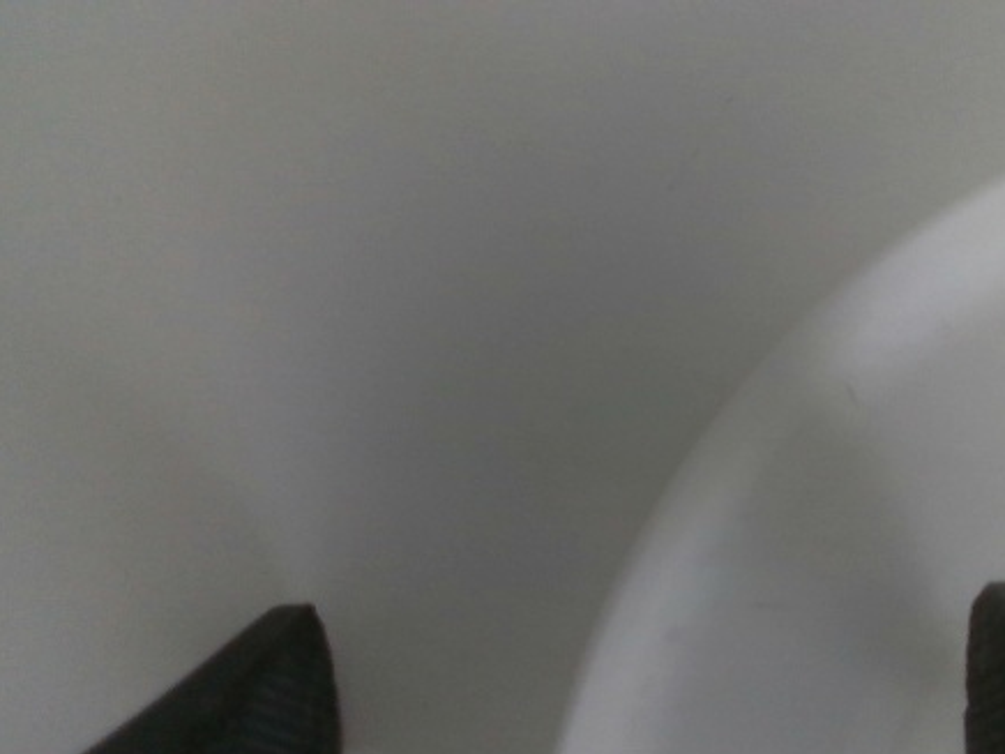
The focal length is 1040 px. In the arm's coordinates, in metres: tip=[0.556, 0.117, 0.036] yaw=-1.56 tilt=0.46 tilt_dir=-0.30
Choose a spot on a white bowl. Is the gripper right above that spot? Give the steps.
White bowl: pixel (992, 508)
Spot straight below the gripper: (633, 663)
Offset right in the image: about 0.052 m
Offset up in the image: about 0.019 m
Image right, in the arm's axes = (cos(yaw), sin(yaw)) = (cos(-1.56), sin(-1.56)) = (0.011, -1.000)
Image up, in the arm's axes = (-sin(yaw), cos(yaw)) = (1.000, 0.011)
Move = offset right * image right + offset up * image up = 0.052 * (0.011, -1.000) + 0.019 * (1.000, 0.011) = (0.020, -0.052) m
Goal = tip + move = (0.556, 0.117) + (0.020, -0.052) = (0.576, 0.065) m
Length of the move = sqrt(0.020^2 + (-0.052)^2) = 0.056 m
Lined up (within 0.02 m)? 0.056 >= 0.02, so no
